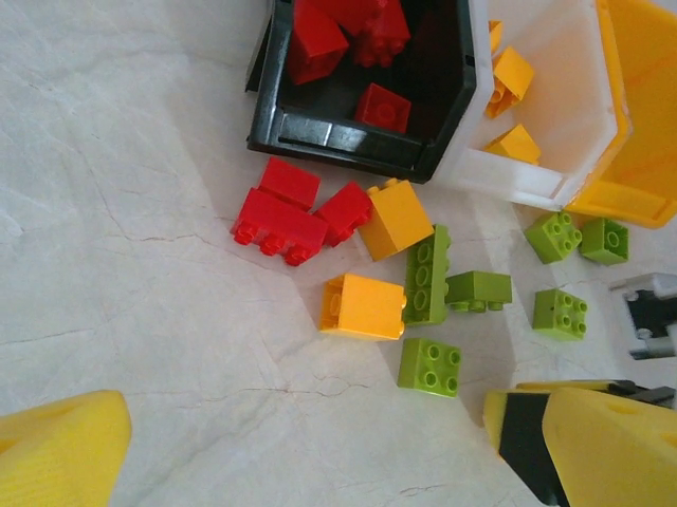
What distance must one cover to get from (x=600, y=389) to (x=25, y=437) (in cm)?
27.3

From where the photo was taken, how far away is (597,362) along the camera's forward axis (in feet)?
1.106

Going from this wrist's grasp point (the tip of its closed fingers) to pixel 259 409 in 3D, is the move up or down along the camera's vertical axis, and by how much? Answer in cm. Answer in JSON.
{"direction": "down", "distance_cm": 5.0}

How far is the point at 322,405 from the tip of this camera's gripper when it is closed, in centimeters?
15.9

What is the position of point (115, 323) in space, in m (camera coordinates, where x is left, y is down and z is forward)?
(0.111, 0.035, 0.211)

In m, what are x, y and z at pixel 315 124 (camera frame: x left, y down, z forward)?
(0.009, -0.074, 0.235)

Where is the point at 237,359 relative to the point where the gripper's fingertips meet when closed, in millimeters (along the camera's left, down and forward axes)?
(53, 23, 138)

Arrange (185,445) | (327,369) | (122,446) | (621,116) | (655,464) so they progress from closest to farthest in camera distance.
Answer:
(655,464), (122,446), (185,445), (327,369), (621,116)

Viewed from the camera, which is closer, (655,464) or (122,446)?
(655,464)

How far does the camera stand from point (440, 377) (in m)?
0.255

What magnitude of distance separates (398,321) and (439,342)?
61 mm

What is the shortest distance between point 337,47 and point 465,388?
0.241m

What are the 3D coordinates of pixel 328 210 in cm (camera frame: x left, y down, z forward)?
(0.2, -2.5, 23.8)

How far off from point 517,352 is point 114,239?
0.281 meters

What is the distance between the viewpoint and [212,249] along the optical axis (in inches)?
9.39

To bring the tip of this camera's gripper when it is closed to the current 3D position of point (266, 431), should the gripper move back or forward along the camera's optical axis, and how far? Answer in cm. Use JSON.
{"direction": "forward", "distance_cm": 13.5}

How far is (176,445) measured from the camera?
20.9cm

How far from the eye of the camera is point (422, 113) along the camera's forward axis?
0.891 ft

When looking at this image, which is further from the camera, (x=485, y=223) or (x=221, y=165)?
(x=485, y=223)

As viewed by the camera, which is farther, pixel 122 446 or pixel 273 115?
pixel 273 115

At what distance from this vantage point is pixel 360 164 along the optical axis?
255 mm

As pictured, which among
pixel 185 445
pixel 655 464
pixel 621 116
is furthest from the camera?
pixel 621 116

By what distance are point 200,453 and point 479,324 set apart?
20.2cm

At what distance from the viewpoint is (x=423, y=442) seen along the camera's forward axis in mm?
262

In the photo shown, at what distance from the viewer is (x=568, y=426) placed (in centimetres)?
8.4

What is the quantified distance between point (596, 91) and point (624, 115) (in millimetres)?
26

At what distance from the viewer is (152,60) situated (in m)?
0.249
